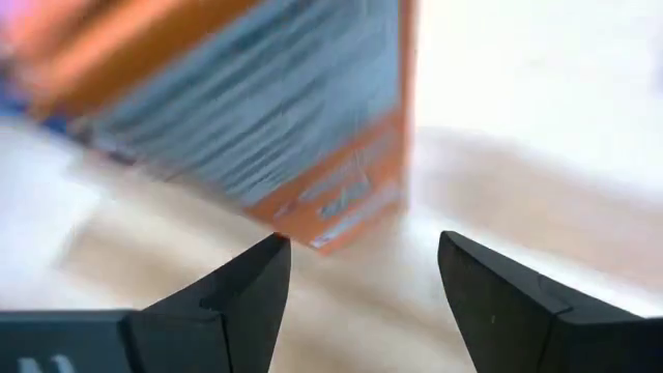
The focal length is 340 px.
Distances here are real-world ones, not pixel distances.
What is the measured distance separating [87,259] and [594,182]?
213 millimetres

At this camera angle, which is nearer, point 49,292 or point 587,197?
point 587,197

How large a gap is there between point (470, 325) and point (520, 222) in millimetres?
51

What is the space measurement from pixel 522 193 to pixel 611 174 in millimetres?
31

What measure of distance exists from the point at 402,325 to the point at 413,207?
44mm

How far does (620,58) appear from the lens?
5.17 inches

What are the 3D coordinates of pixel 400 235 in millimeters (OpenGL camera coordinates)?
(25, -19, -129)

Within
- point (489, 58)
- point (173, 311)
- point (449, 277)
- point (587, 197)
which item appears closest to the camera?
point (173, 311)

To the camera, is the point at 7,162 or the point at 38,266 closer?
the point at 38,266

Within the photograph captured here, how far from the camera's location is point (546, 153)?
12.5cm

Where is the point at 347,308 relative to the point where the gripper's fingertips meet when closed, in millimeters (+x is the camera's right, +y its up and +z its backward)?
(-6, -27, -17)

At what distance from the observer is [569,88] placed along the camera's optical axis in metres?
0.131

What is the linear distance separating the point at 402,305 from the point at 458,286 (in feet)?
0.123

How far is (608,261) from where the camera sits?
0.108 metres

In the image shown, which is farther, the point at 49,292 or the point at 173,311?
the point at 49,292

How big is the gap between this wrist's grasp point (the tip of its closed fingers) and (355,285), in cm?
2.8

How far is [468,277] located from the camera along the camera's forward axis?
0.278 ft

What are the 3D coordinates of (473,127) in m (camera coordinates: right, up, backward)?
(0.056, 0.024, -0.135)

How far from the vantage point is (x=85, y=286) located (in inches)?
5.83

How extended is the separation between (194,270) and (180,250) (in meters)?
0.012

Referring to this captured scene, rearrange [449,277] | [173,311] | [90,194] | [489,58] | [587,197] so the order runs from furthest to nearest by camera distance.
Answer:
[90,194], [489,58], [587,197], [449,277], [173,311]

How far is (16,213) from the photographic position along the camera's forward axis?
0.562ft

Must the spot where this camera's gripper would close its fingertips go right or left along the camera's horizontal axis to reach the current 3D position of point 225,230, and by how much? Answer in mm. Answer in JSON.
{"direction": "left", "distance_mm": 59}

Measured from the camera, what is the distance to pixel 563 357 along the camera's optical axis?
0.182 feet

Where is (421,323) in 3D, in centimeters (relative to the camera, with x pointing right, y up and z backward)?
(3.1, -4.9, -11.9)

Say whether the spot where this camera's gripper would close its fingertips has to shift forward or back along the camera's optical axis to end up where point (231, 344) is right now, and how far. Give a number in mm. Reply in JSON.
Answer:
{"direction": "back", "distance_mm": 50}

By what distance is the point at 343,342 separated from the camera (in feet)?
0.401
